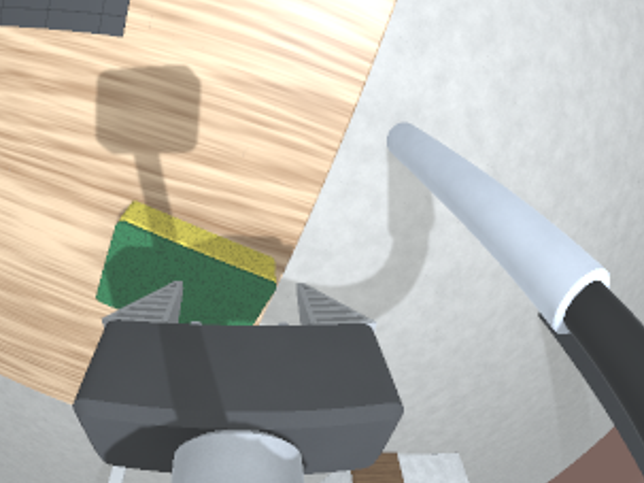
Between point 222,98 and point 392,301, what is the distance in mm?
1015

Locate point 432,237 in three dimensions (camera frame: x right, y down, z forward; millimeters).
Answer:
(321, -8, 1048)

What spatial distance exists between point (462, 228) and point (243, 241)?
36.16 inches

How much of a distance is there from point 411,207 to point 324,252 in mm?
266

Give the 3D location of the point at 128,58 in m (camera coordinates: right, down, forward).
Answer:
(-0.117, -0.114, 0.187)

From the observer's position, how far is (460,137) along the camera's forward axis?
2.971 feet

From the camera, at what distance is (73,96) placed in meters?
0.191

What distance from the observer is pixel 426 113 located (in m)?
0.860

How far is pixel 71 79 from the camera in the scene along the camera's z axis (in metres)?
0.185

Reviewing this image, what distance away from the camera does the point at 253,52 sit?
0.201 metres

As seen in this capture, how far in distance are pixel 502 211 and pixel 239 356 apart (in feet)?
1.486

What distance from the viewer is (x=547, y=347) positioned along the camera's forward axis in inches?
58.72

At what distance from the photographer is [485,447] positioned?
1.964 m

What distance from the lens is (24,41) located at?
0.162 metres
